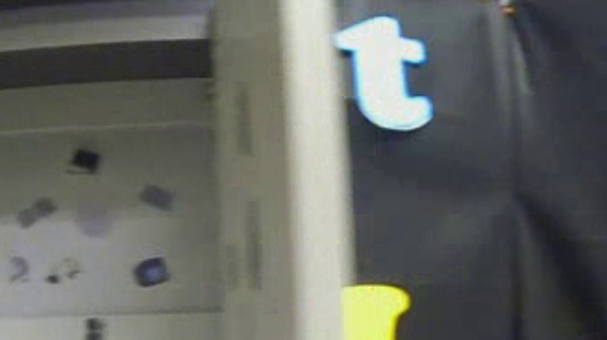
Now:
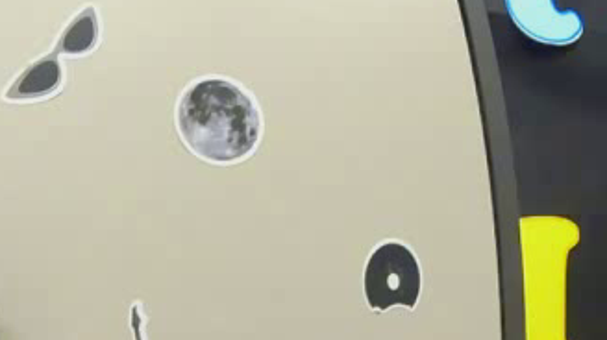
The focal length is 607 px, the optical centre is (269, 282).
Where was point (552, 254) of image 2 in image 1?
[379, 319]
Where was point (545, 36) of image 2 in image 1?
[390, 122]
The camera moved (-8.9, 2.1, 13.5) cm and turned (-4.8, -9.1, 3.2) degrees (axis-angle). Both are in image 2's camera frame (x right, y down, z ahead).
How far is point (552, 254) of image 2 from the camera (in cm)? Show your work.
Same point in image 1: (379, 319)
Lens distortion: too large to triangulate
Depth by eye ~ 91.6 cm
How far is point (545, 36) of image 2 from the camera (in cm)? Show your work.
Same point in image 1: (390, 122)
Lens distortion: too large to triangulate
Depth by eye ~ 87.4 cm
